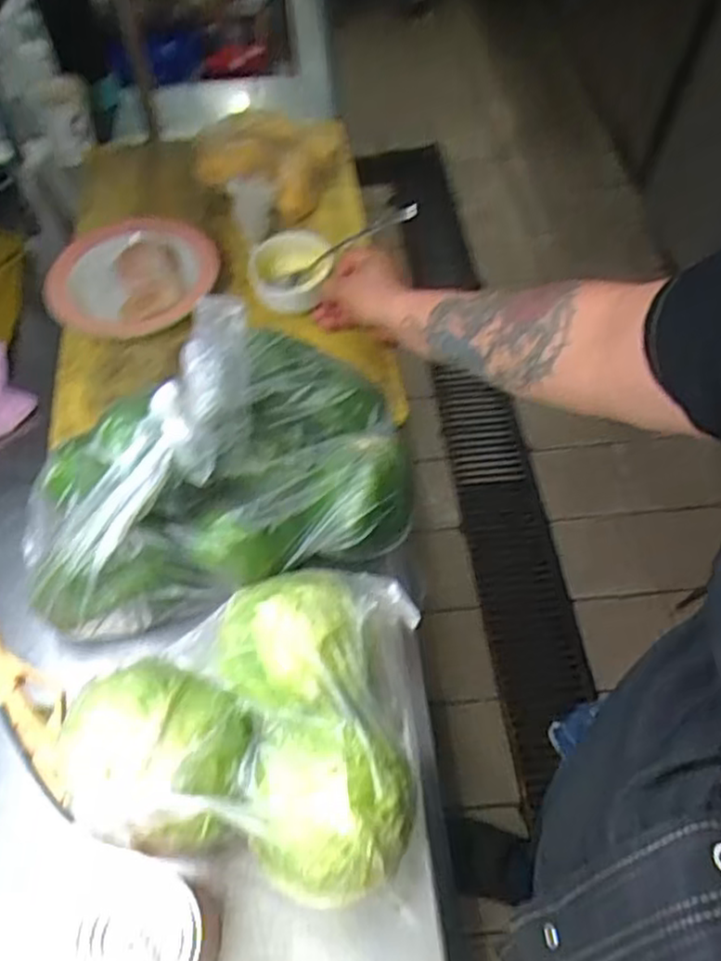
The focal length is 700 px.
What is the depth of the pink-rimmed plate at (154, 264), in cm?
87.4
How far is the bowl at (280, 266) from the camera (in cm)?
87.4
